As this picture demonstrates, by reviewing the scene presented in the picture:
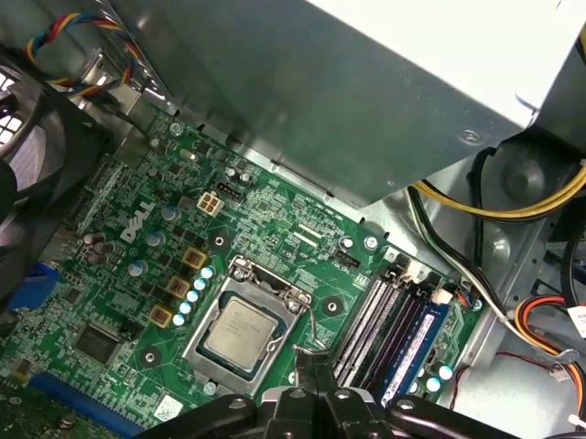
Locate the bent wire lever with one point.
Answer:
(311,321)

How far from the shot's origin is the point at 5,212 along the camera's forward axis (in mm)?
125

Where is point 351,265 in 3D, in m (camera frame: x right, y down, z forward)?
(0.033, 0.024, 0.207)

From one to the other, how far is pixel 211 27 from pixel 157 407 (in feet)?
0.632

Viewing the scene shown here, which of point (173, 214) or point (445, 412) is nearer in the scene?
point (445, 412)

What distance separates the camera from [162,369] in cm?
20.2

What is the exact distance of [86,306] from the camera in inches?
7.97

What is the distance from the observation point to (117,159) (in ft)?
0.621

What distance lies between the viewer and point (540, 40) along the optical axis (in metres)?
0.076

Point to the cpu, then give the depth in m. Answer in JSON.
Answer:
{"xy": [239, 331], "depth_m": 0.201}

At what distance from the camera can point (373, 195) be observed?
6.96 inches

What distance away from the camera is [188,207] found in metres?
0.206

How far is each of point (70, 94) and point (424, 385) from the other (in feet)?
0.760

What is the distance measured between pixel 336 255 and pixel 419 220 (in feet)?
0.171

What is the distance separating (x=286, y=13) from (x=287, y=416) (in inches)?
3.82

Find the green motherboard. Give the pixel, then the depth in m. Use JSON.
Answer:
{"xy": [302, 229], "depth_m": 0.213}

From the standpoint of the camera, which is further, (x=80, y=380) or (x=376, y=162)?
(x=80, y=380)

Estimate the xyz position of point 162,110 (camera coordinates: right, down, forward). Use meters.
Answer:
(-0.078, -0.068, 0.214)

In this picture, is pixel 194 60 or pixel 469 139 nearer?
pixel 469 139

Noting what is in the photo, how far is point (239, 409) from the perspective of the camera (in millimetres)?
93
